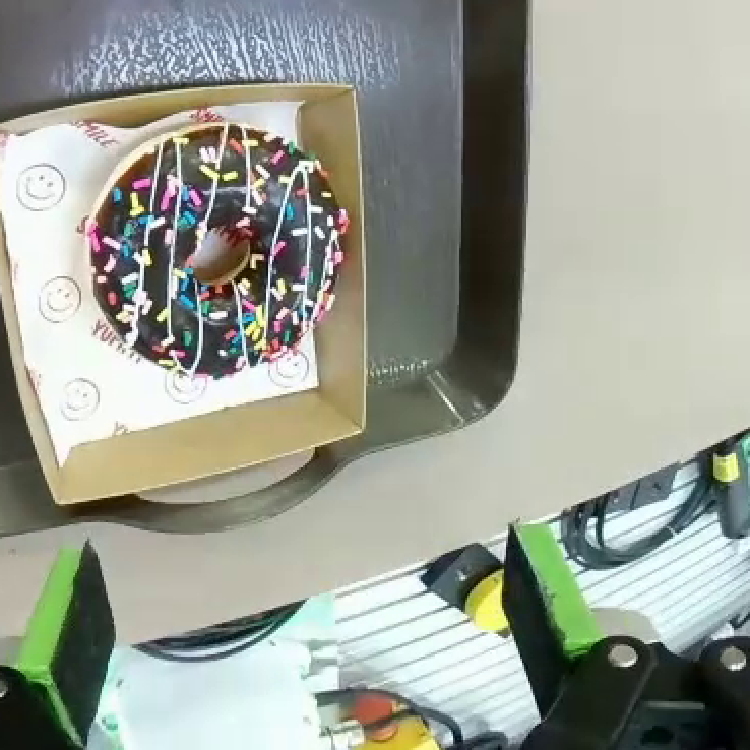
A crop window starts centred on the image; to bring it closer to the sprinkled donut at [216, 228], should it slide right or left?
left

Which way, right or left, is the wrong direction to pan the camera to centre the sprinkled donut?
right

